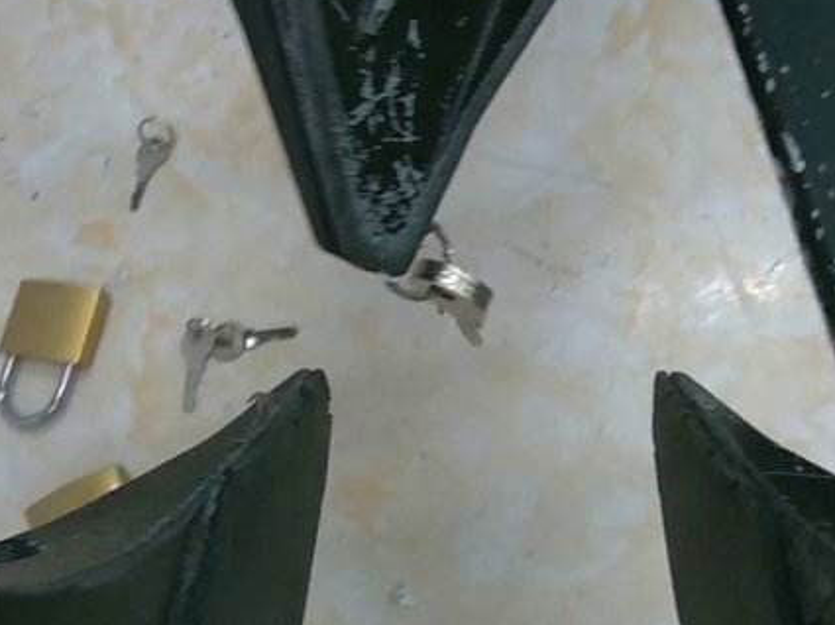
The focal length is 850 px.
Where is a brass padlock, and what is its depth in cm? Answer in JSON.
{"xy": [55, 321], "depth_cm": 32.9}
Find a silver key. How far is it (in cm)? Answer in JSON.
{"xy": [154, 150], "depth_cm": 36.6}
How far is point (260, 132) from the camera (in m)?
0.36
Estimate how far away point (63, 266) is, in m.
0.35
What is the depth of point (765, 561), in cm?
8.6
